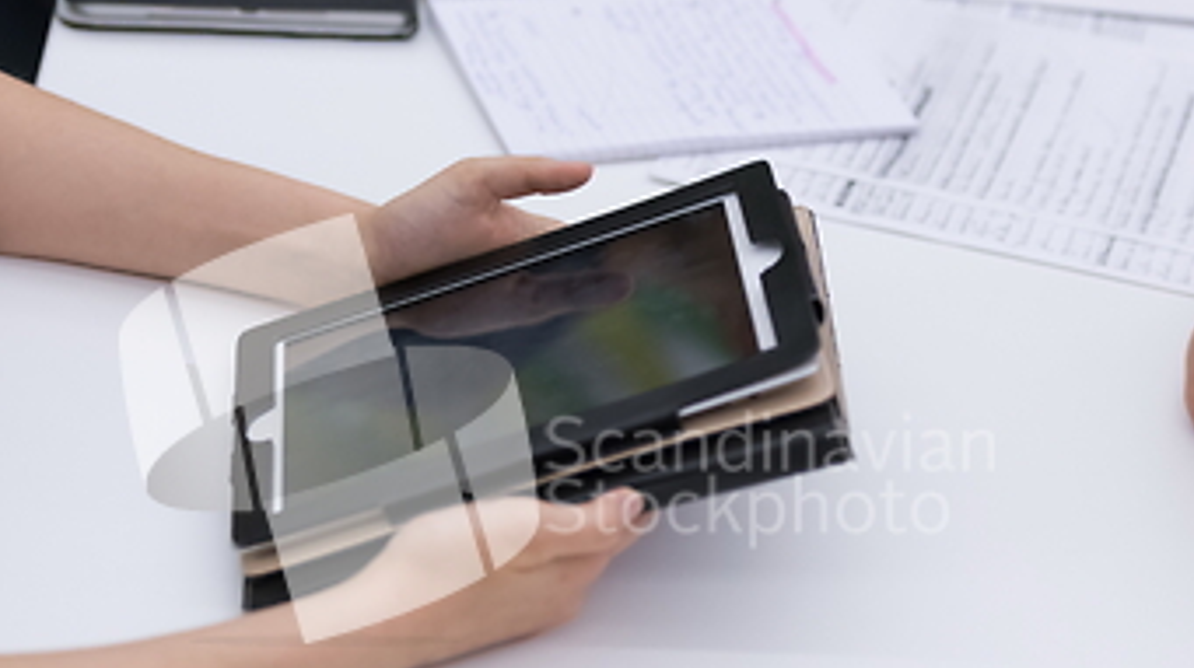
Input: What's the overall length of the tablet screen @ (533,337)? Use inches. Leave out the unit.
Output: 7.3
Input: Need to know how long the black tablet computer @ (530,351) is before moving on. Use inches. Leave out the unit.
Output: 9.0
